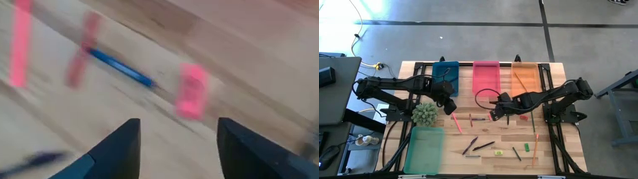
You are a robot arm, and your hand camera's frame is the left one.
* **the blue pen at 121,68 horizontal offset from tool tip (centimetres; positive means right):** -5
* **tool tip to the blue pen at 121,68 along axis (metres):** 0.18
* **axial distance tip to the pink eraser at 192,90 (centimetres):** 15
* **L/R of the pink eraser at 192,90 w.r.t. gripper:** right
